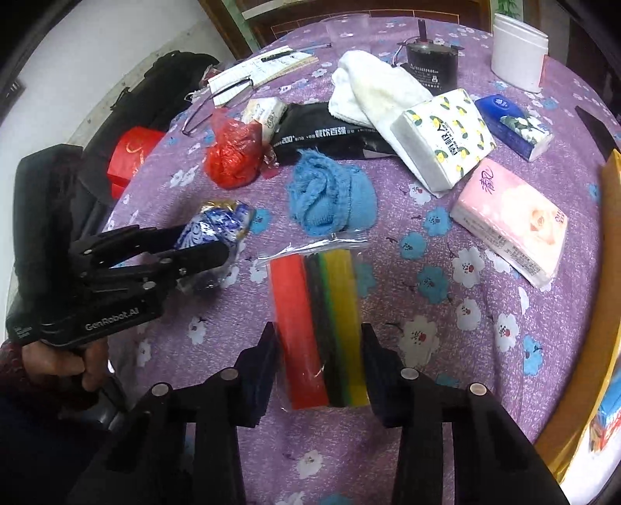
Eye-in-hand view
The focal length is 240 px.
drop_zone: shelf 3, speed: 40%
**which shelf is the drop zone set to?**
The drop zone is set to shelf 3.

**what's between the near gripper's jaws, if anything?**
a clear packet of coloured strips

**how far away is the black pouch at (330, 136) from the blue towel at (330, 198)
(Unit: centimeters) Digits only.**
6.6

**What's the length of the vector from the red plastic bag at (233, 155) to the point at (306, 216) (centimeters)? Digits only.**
9.3

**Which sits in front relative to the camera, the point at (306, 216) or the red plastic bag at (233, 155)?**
point at (306, 216)

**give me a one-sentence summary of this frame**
Two black grippers reach over a cluttered table, one with its jaws around a clear packet of coloured strips, among towels, boxes, bags and a mug.

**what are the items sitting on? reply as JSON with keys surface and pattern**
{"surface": "table with a purple cloth", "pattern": "white and blue flowers"}

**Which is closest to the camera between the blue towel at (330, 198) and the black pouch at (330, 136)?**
blue towel

